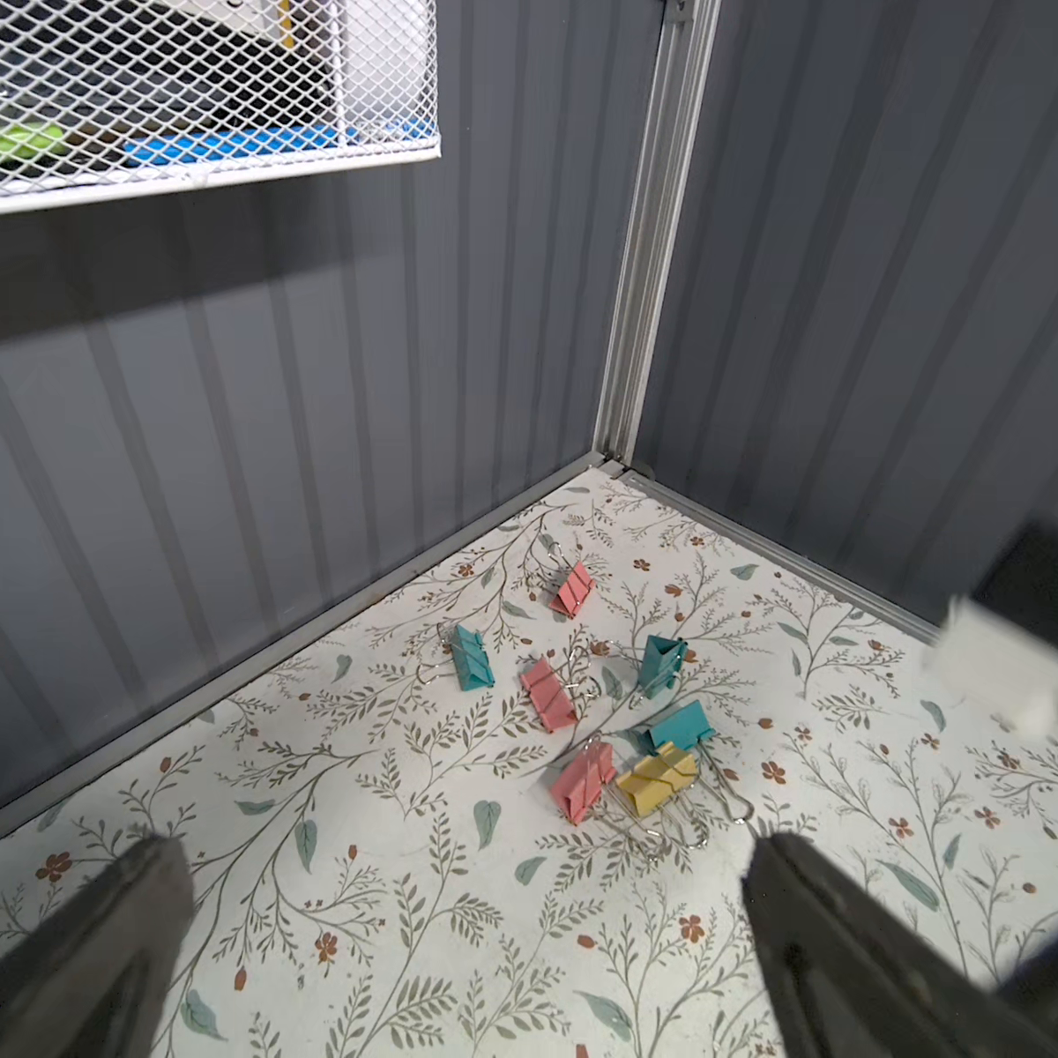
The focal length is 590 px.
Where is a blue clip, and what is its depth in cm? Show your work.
Pixel: (474, 674)
Edges: (461, 626), (479, 687)
Apparent span = √((479 - 461)² + (687 - 626)²) = 64 px
True span ≈ 4.9 cm
Depth = focal length · true span / apparent span = 590 · 4.9 / 64 = 45.2 cm
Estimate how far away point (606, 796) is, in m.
0.406
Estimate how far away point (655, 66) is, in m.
0.549
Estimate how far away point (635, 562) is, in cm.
58.5
